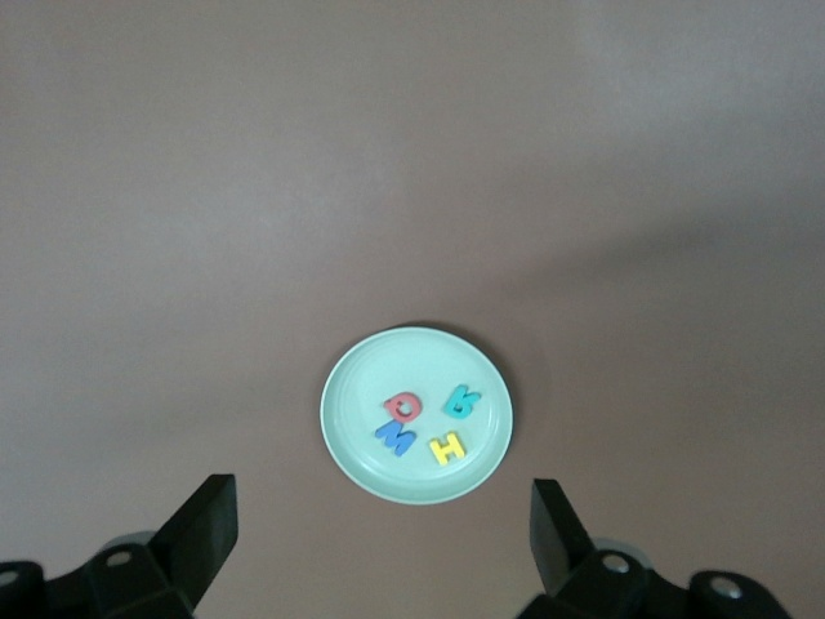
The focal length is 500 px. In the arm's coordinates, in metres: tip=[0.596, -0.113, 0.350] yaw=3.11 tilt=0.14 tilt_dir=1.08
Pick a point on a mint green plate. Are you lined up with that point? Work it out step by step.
Mint green plate: pixel (422, 361)
Where the gripper would land: (427, 302)
Offset right in the picture ≈ -0.006 m
Offset up in the picture ≈ -0.062 m
Picture right, in the arm's axes = (cos(yaw), sin(yaw)) = (cos(3.11), sin(3.11)) = (-1.000, 0.032)
Picture up, in the arm's axes = (-sin(yaw), cos(yaw)) = (-0.032, -1.000)
Move = offset right * picture right + offset up * picture up = -0.006 * (-1.000, 0.032) + (-0.062) * (-0.032, -1.000) = (0.008, 0.062) m
New position = tip + move = (0.596, -0.113) + (0.008, 0.062) = (0.604, -0.051) m
Distance to move = sqrt(0.008^2 + 0.062^2) = 0.063 m
Lined up (within 0.02 m)? 0.063 >= 0.02, so no
